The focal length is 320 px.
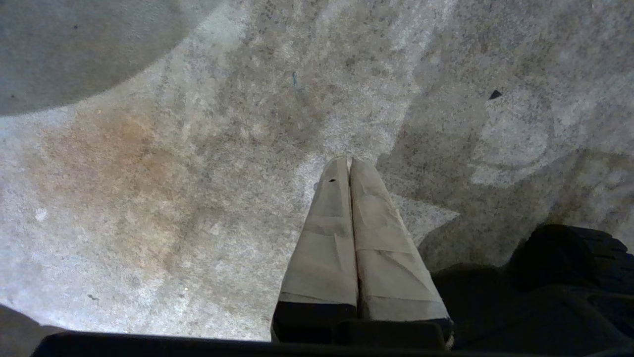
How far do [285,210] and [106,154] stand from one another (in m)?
0.270

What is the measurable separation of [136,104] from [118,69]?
0.153 feet

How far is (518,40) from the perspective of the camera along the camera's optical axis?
0.370m

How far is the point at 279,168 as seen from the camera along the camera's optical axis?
0.451 meters

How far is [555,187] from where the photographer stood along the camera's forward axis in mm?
440

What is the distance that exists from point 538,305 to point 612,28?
1.063 ft

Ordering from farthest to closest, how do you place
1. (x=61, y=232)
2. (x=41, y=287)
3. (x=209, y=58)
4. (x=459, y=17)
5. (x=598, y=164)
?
(x=41, y=287)
(x=61, y=232)
(x=598, y=164)
(x=209, y=58)
(x=459, y=17)

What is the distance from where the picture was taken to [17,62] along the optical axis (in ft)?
1.353

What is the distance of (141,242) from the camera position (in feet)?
1.689

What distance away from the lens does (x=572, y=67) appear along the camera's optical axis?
1.242ft

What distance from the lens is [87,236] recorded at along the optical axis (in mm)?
516

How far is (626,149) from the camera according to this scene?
1.361ft

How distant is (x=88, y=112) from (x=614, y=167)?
28.17 inches

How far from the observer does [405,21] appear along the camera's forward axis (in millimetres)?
369

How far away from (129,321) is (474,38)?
0.714 m

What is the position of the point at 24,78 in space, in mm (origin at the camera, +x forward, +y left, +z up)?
(420, 387, 138)

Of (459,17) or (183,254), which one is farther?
(183,254)

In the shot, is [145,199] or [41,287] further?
[41,287]

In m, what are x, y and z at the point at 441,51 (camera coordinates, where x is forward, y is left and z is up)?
(0.380, -0.148, 0.157)

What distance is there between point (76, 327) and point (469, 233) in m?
0.720

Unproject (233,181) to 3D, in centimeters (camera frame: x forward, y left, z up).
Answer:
(46.3, 12.2, 0.3)

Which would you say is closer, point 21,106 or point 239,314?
point 21,106

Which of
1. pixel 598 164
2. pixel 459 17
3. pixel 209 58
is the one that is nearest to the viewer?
pixel 459 17
